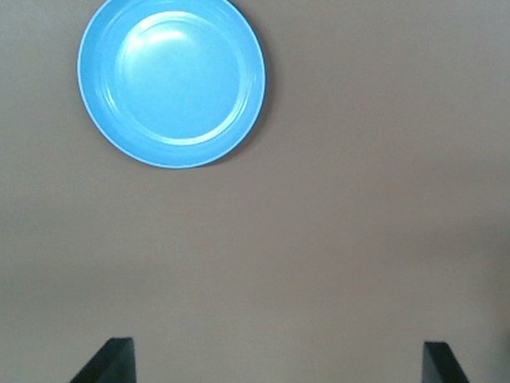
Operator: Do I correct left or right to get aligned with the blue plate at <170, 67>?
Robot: left
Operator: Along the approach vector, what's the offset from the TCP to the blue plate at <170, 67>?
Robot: about 395 mm
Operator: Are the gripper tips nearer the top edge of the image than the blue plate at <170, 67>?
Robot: no
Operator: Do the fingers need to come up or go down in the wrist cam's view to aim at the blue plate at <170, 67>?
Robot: up
